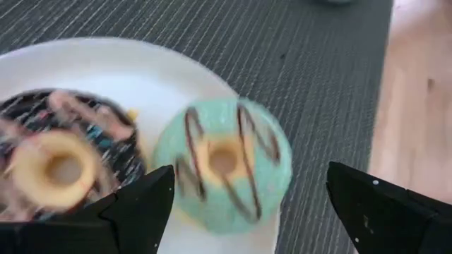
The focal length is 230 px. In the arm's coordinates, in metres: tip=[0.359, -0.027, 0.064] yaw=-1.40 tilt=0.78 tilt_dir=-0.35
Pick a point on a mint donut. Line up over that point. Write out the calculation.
Mint donut: at (222, 166)
Going straight down, the gripper lands at: (223, 175)
Offset right in the image ≈ 0.000 m
Offset up in the image ≈ 0.005 m
Image right, in the arm's axes = (cos(yaw), sin(yaw)) = (cos(-1.40), sin(-1.40)) = (0.170, -0.985)
Image up, in the arm's axes = (-sin(yaw), cos(yaw)) = (0.985, 0.170)
Move = offset right × image right + offset up × image up = 0.000 × (0.170, -0.985) + 0.005 × (0.985, 0.170) = (0.005, 0.001) m
Goal = tip + move = (0.359, -0.027) + (0.005, 0.001) = (0.364, -0.026) m
Distance to move = √(0.005² + 0.001²) = 0.005 m
Lined up to begin with (within 0.02 m)? 0.005 < 0.02, so yes
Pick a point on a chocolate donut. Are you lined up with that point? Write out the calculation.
Chocolate donut: at (63, 162)
Going straight down, the gripper lands at: (223, 175)
Offset right in the image ≈ -0.082 m
Offset up in the image ≈ 0.003 m
Image right, in the arm's axes = (cos(yaw), sin(yaw)) = (cos(-1.40), sin(-1.40)) = (0.170, -0.985)
Image up, in the arm's axes = (-sin(yaw), cos(yaw)) = (0.985, 0.170)
Move = offset right × image right + offset up × image up = -0.082 × (0.170, -0.985) + 0.003 × (0.985, 0.170) = (-0.011, 0.081) m
Goal = tip + move = (0.359, -0.027) + (-0.011, 0.081) = (0.348, 0.054) m
Distance to move = √((-0.011)² + 0.081²) = 0.082 m
Lined up (within 0.02 m)? 0.082 ≥ 0.02, so no
